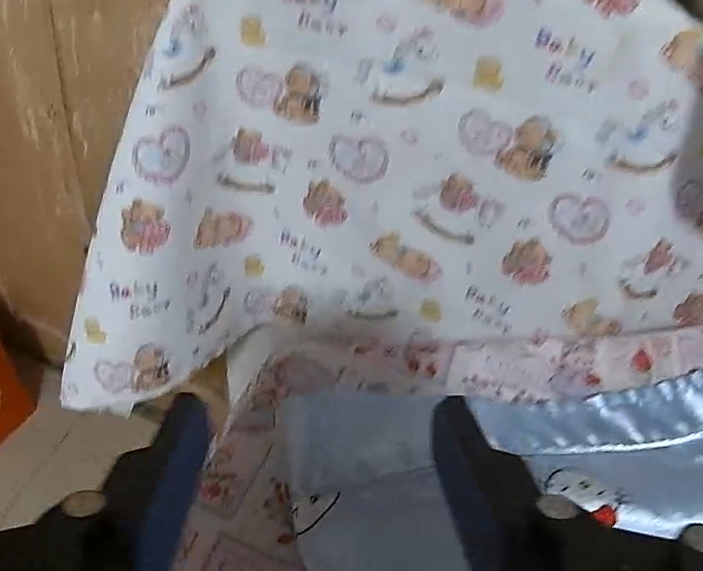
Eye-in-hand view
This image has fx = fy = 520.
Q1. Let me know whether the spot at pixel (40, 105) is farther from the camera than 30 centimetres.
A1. yes

